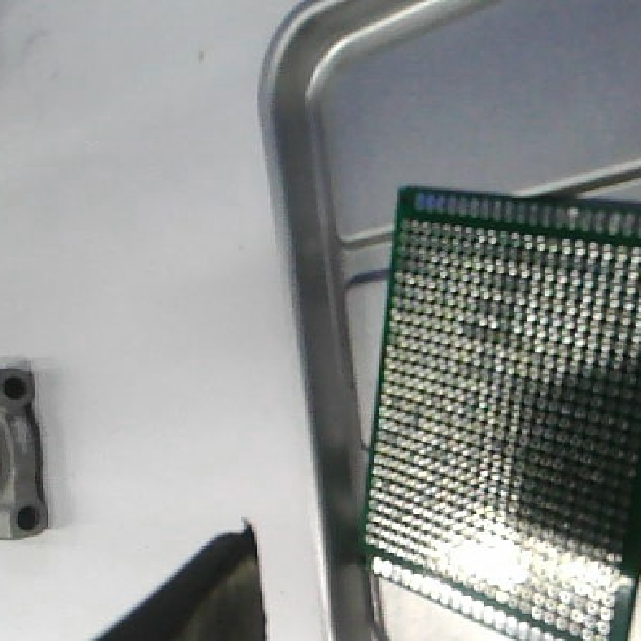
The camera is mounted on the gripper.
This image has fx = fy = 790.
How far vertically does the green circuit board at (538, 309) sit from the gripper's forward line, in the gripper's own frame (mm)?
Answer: up 32mm
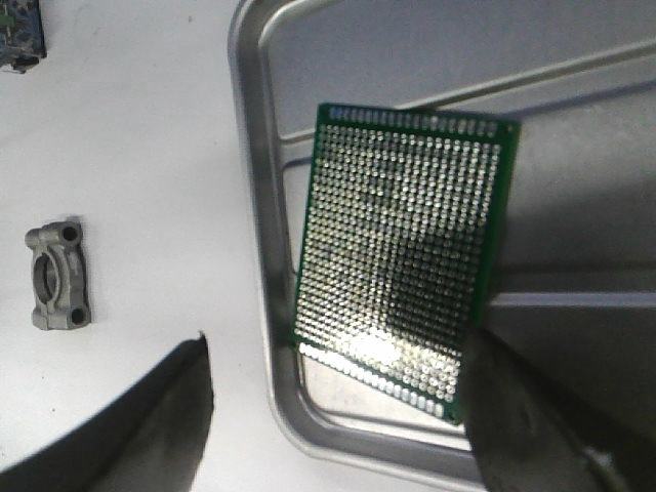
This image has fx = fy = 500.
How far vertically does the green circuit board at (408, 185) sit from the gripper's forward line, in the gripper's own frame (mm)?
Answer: up 36mm
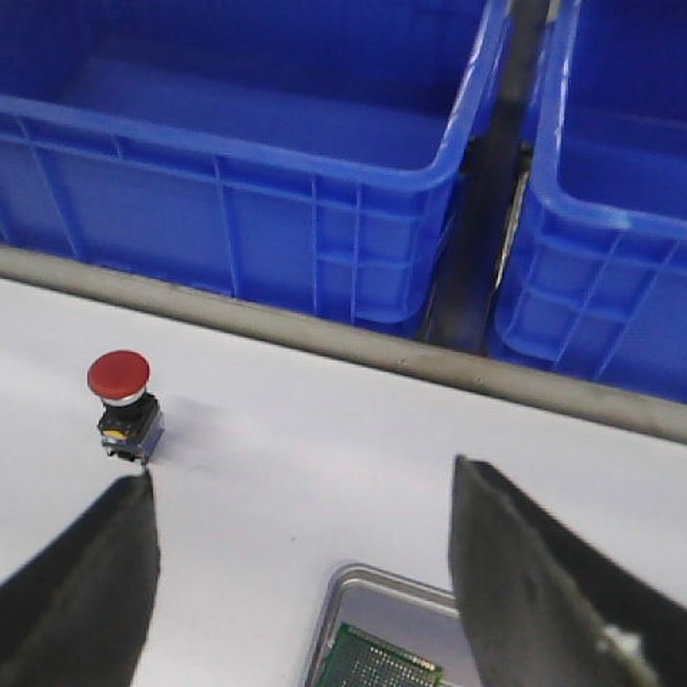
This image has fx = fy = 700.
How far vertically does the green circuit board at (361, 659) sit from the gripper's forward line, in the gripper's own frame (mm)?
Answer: down 232mm
